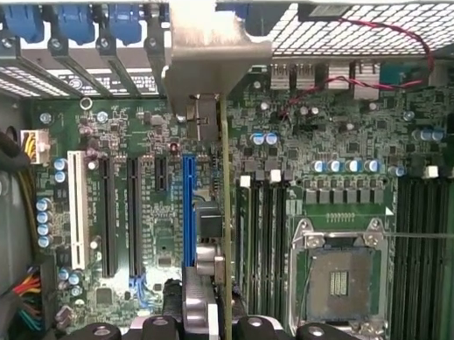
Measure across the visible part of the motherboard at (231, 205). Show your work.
Physical size ≈ 31.2 cm
Opposite edges: (37, 192), (449, 220)
Size in the image = √((449 - 37)² + (220 - 192)²) = 413 px
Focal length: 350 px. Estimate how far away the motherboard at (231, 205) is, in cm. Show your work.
Depth = focal length × physical size / size in the image = 350 × 31.2 / 413 = 26.4 cm
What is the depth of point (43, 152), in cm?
24.2
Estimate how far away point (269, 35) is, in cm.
17.9
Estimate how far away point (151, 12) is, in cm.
13.9
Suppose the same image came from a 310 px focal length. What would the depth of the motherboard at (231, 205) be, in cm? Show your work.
Depth = focal length × physical size / size in the image = 310 × 31.2 / 413 = 23.4 cm
